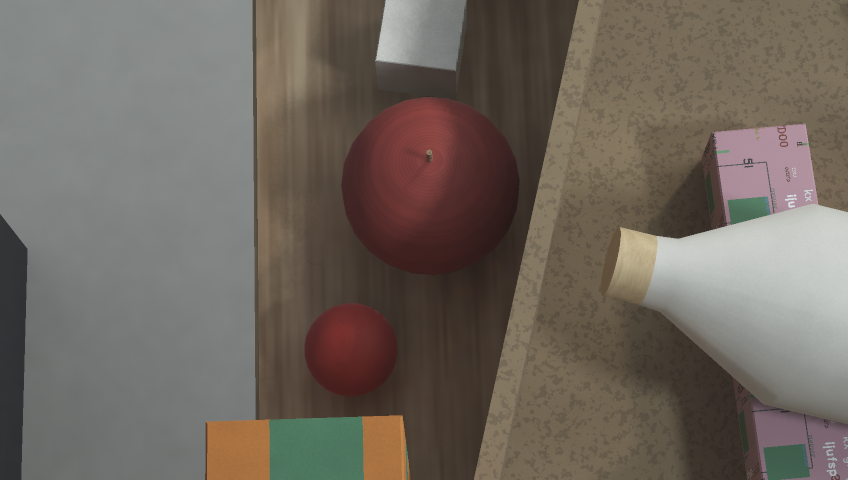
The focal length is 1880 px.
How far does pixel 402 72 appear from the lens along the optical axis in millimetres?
892

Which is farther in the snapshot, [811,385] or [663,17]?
[663,17]

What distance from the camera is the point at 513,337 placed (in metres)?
0.760

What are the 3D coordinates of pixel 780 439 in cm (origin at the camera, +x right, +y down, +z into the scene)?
(15.7, 8.8, 82.6)

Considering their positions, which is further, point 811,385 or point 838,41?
point 838,41

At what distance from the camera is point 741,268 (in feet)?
2.527

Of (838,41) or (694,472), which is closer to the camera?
(694,472)

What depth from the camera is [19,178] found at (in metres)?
1.877

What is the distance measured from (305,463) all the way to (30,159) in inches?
50.01

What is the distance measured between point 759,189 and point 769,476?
0.132 metres

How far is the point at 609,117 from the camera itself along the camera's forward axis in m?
0.910

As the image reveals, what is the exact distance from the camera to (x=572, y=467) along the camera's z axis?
862mm

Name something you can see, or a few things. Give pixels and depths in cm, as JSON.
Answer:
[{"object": "ball", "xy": [350, 349], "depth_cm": 83.9}]

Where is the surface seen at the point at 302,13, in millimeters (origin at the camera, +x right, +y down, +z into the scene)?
(-60, -112, 931)

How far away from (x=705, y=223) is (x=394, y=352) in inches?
6.46

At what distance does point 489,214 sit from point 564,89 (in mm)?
76

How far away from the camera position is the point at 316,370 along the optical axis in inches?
33.40

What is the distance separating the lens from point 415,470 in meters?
0.866
